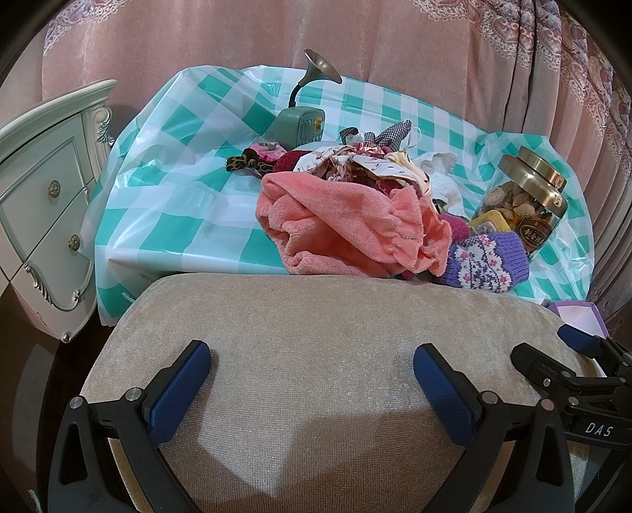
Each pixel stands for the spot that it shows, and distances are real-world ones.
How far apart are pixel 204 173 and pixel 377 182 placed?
24.1cm

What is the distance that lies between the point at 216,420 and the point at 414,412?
0.291ft

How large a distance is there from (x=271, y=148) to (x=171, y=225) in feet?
0.74

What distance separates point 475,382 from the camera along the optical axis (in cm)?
10.4

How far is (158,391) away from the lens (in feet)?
0.22

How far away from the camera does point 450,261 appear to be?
223 millimetres

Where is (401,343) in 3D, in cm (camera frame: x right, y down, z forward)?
(5.0, 4.0, 12.6)

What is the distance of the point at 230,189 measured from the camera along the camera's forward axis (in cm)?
28.4

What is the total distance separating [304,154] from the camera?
0.28 m

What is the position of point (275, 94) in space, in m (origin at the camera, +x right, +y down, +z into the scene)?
(-0.094, -0.465, 0.509)

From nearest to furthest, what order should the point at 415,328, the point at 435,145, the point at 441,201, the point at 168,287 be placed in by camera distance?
1. the point at 415,328
2. the point at 168,287
3. the point at 441,201
4. the point at 435,145

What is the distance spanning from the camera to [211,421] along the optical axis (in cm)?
8.4

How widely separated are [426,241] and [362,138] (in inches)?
12.33

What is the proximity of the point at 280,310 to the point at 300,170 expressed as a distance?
179 millimetres

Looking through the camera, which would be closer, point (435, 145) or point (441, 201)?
point (441, 201)

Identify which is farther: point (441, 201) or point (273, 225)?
point (441, 201)

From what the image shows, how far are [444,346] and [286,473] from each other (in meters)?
0.11

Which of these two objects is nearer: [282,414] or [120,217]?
[282,414]

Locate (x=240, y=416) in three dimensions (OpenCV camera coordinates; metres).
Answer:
(-0.031, 0.062, 0.089)

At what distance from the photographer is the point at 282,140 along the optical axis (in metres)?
0.39

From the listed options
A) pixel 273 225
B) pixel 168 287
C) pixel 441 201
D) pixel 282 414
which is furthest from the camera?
pixel 441 201

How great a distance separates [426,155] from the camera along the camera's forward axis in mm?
328

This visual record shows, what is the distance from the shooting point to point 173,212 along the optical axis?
0.24 meters
